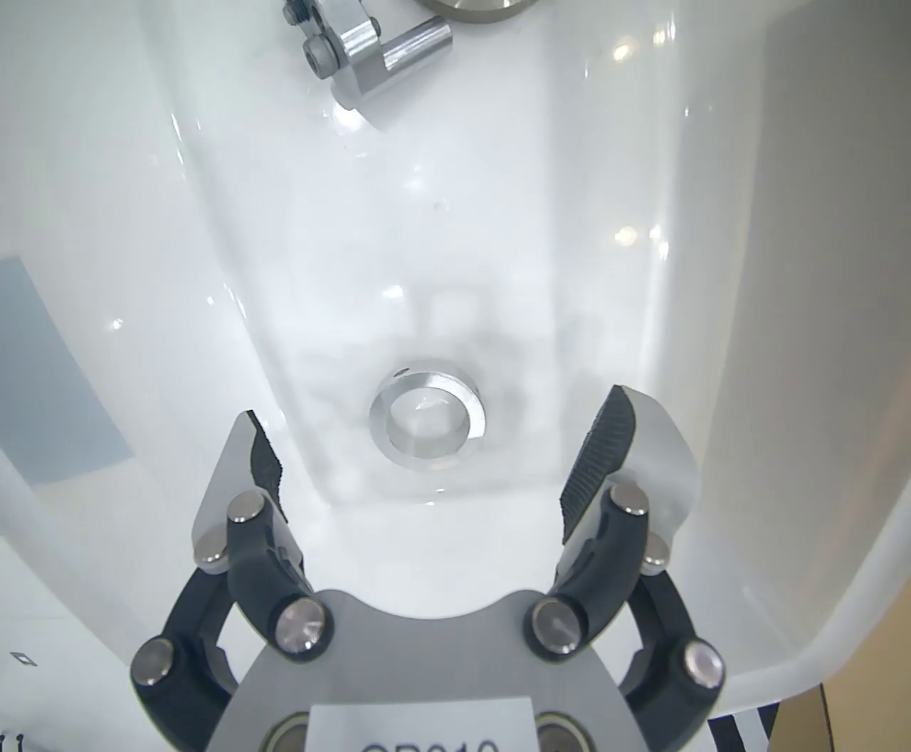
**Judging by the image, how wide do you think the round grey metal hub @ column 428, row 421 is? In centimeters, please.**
About 5.4 cm.

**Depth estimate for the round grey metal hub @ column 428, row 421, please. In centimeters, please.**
About 16.3 cm.

